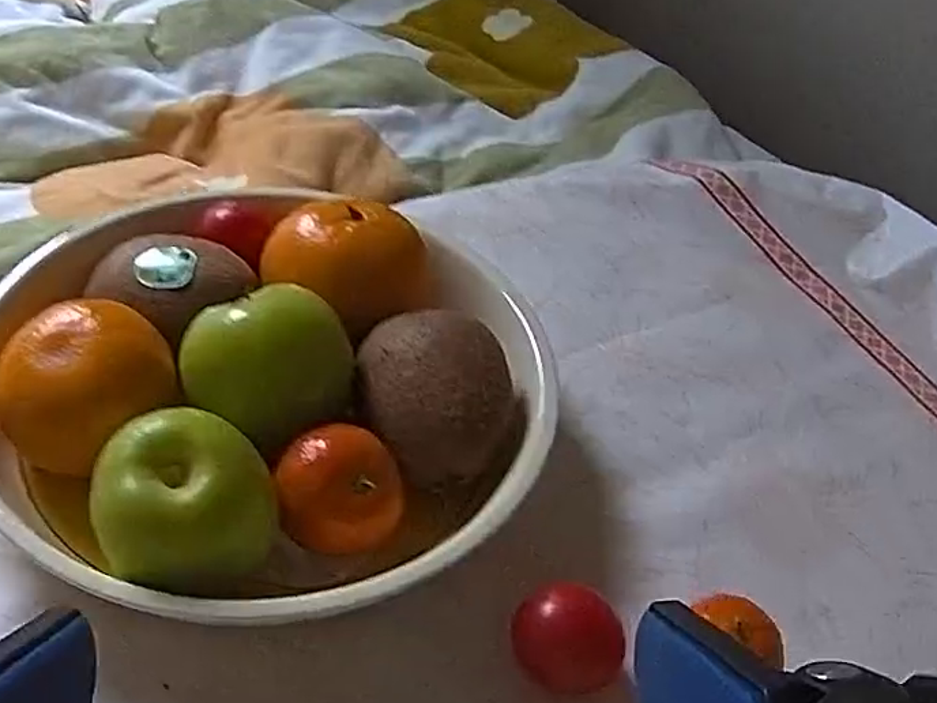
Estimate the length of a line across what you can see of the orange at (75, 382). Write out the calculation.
True size ≈ 5.8 cm
Edge pixels: (8, 438), (149, 322)
Apparent size = sqrt((149 - 8)^2 + (438 - 322)^2) = 183 px
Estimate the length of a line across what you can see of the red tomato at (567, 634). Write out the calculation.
True size ≈ 3.2 cm
Edge pixels: (567, 582), (567, 692)
Apparent size = 692 - 582 = 110 px
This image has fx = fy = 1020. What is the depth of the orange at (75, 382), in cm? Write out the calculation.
Distance from the camera = focal length * true size / apparent size = 1020 * 5.8 / 183 = 32.3 cm
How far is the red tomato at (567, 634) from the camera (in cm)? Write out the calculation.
Distance from the camera = focal length * true size / apparent size = 1020 * 3.2 / 110 = 29.7 cm
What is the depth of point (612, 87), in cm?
84.2
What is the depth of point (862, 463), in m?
0.358
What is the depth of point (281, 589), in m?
0.297
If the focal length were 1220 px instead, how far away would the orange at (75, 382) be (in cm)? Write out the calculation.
Distance from the camera = focal length * true size / apparent size = 1220 * 5.8 / 183 = 38.7 cm
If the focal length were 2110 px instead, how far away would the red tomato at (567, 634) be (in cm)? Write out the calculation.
Distance from the camera = focal length * true size / apparent size = 2110 * 3.2 / 110 = 61.4 cm
